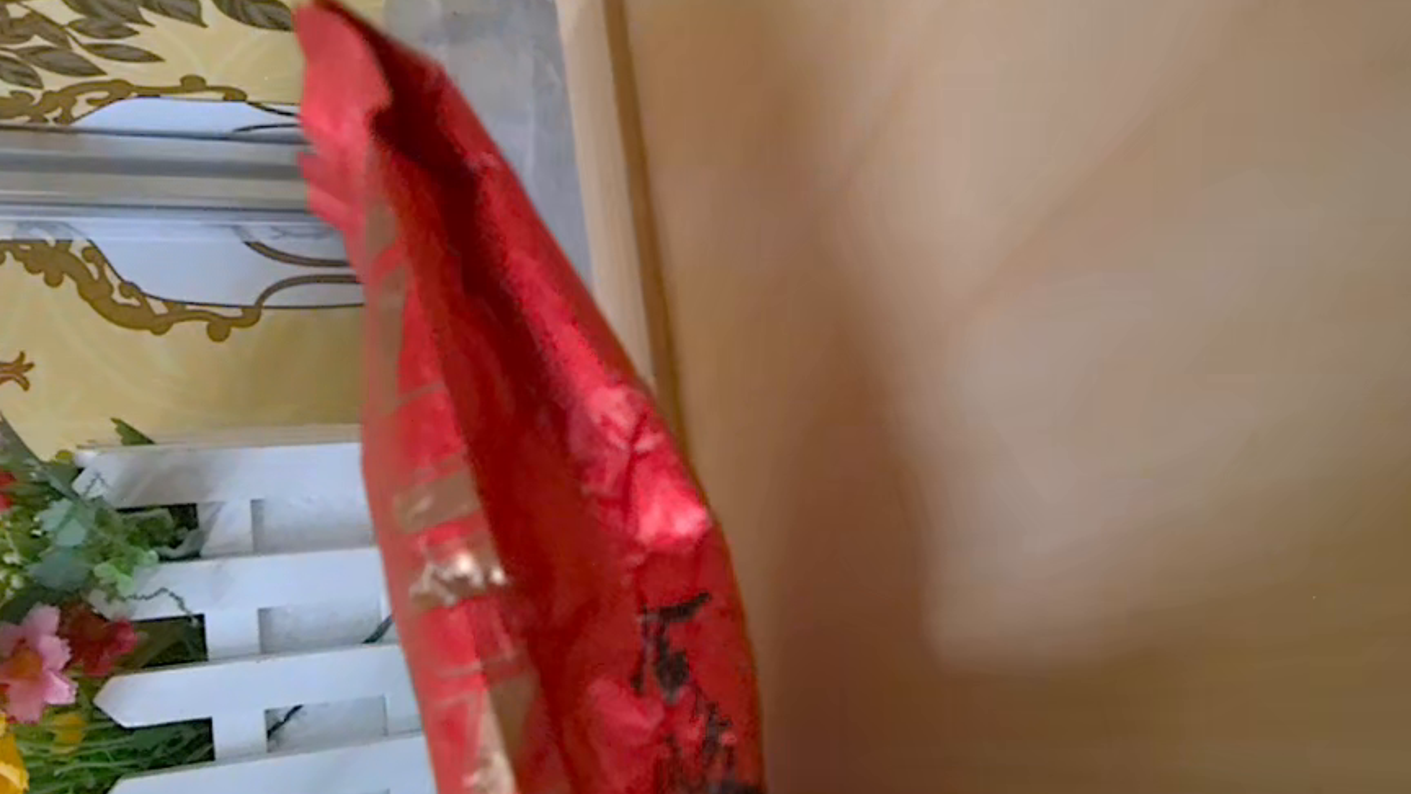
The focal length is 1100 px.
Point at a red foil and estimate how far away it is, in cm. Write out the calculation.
Position in the image: (570, 623)
Endpoints: (393, 620), (721, 535)
Span in the image = sqrt((721 - 393)^2 + (620 - 535)^2) = 339 px
Actual span: about 2.9 cm
Depth = focal length * actual span / span in the image = 1100 * 2.9 / 339 = 9.4 cm
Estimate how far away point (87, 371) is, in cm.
55.8
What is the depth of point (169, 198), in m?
0.57
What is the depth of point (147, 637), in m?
0.39
